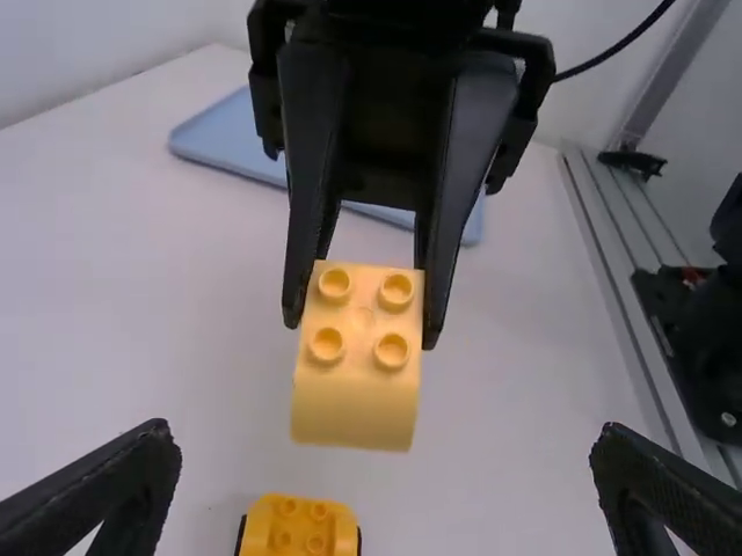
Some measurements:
Q: Distance between end-effector fingertips and the yellow block at x=358, y=400 (centimetres)? No need to be exact. Return JSON.
A: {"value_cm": 2}
